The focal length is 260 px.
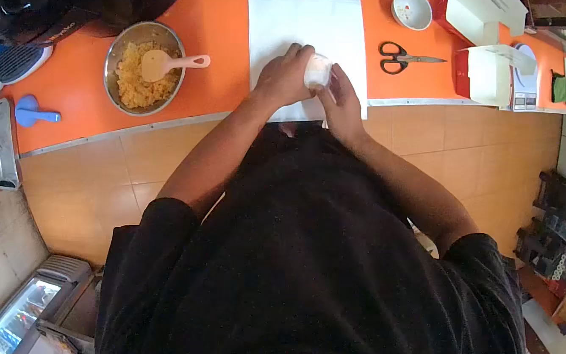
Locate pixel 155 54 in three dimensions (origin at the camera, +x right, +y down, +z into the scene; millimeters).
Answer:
(-264, -256, 452)

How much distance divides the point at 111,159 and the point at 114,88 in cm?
107.9

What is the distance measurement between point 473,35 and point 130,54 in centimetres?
78.2

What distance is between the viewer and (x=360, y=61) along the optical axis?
0.507 meters

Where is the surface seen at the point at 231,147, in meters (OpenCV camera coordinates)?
(-0.076, -0.044, 0.382)

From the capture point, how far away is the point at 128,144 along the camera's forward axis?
1.256 m

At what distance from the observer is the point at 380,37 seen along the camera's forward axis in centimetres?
49.9

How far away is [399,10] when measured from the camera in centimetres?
46.9

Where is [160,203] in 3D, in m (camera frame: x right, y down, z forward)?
(-0.169, 0.038, 0.329)

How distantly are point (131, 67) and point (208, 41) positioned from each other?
0.628 feet

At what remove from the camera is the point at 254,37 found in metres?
0.486

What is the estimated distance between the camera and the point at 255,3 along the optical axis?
1.506 feet

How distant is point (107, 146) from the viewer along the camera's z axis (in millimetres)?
1273

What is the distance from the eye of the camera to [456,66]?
510 mm

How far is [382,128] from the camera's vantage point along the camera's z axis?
1.410 metres

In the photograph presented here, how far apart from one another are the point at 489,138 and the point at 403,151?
0.716 m

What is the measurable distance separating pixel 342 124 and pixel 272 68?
159 millimetres
